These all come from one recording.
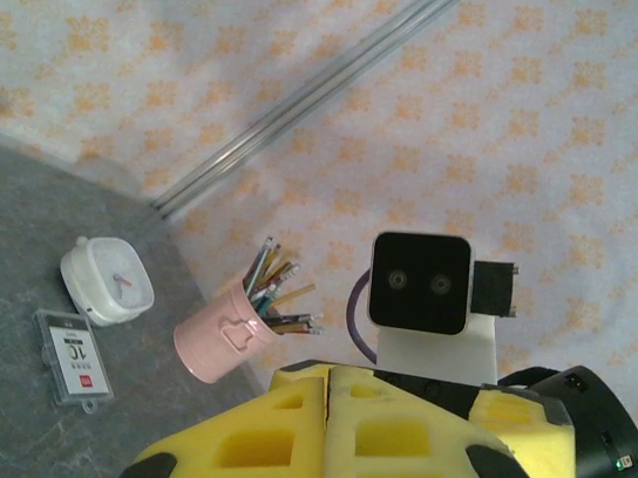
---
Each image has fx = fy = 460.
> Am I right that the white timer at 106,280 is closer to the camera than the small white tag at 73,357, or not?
Nope.
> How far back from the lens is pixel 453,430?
Close to 6.7 cm.
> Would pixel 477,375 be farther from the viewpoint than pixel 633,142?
Nope.
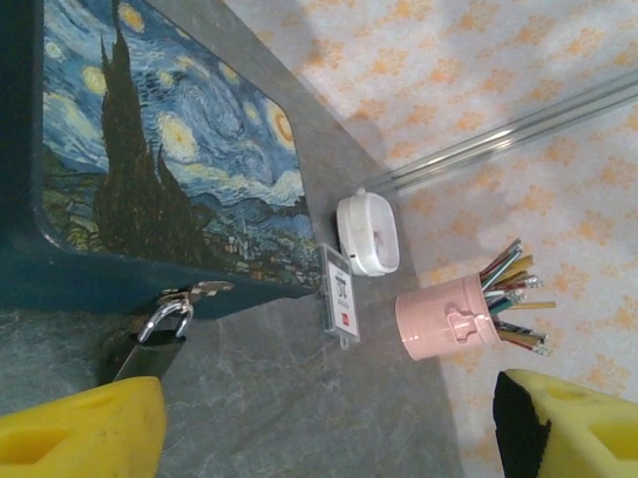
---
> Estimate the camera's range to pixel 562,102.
Close to 75.0 cm.
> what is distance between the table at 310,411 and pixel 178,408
Just about 13.5 cm.
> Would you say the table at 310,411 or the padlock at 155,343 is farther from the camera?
The table is the more distant one.
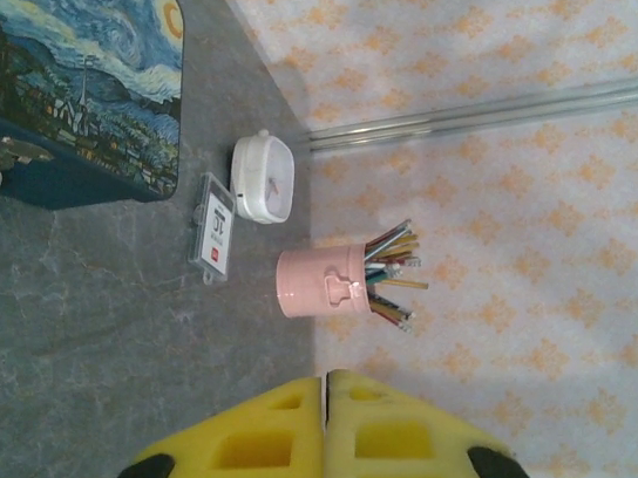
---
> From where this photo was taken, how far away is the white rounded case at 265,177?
47.6 cm from the camera.
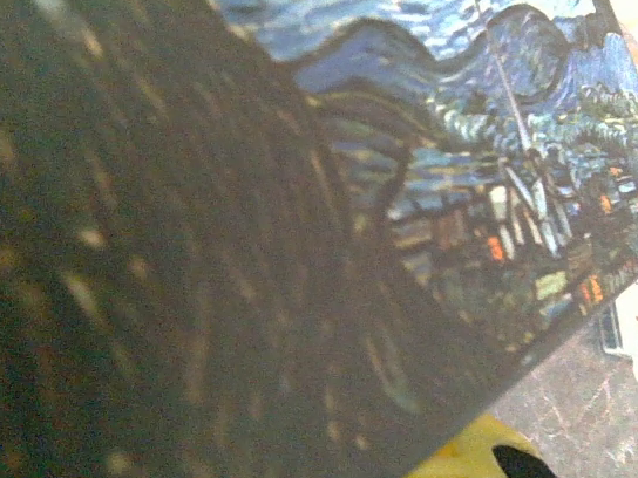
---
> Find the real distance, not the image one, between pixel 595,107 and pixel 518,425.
13.1 cm or so.
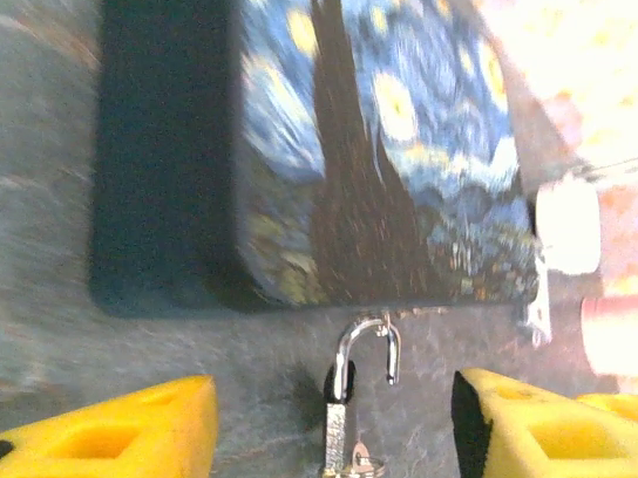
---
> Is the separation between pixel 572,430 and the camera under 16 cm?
Yep.
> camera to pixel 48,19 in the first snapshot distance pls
Its depth is about 48.2 cm.
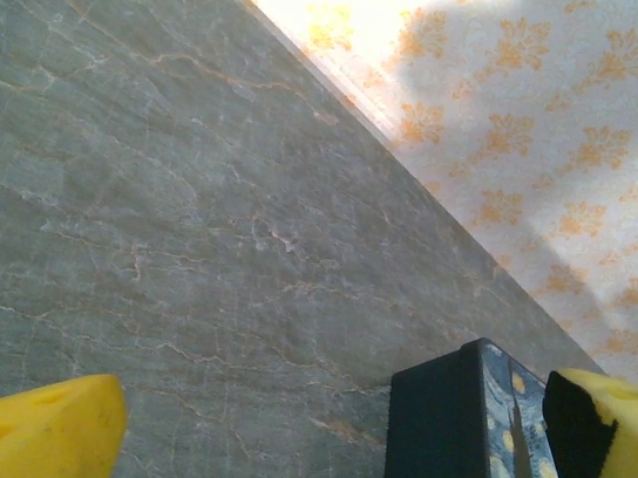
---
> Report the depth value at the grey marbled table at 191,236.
It's 27.3 cm away.
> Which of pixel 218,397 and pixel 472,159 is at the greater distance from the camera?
My answer is pixel 472,159.
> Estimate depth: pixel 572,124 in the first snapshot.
Its depth is about 70.9 cm.
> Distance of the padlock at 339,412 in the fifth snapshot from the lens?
Approximately 16.7 cm.
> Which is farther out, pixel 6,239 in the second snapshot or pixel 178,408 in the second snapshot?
Pixel 178,408 in the second snapshot, it's more distant.
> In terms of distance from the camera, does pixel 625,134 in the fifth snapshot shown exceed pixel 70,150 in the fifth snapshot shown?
Yep.
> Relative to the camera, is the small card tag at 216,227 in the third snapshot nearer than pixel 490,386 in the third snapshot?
Yep.
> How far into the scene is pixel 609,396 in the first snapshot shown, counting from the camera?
I'd estimate 22.9 cm.
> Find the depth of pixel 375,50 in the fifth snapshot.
Approximately 13.7 cm.
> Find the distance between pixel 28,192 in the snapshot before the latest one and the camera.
Pixel 28,192 in the snapshot before the latest one sits about 12.9 cm away.
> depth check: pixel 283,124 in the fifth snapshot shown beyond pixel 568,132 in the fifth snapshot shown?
Nope.
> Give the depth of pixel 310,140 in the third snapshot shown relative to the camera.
Close to 84.7 cm.
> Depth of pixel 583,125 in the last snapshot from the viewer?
Somewhere near 46.1 cm.
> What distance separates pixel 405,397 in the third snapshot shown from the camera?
7.9 cm or so.
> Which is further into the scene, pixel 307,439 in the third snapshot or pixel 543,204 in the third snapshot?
My answer is pixel 543,204 in the third snapshot.
